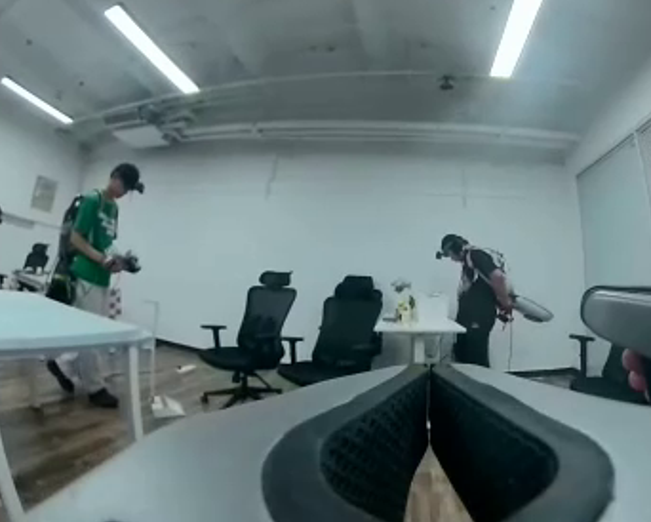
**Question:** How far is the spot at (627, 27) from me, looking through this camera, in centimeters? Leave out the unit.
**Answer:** 107.6

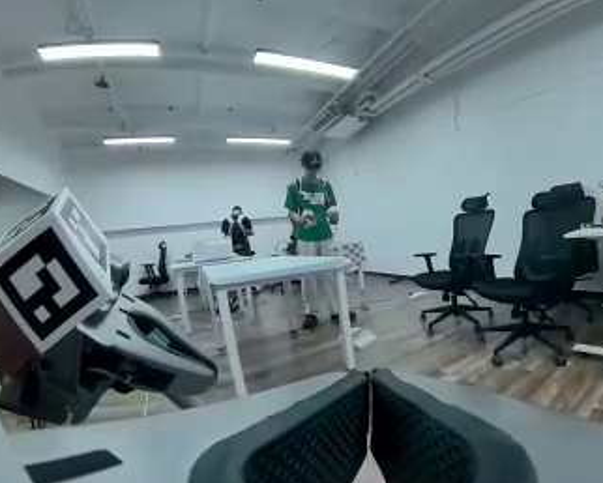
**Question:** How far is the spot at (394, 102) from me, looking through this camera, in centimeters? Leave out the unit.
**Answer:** 359.9

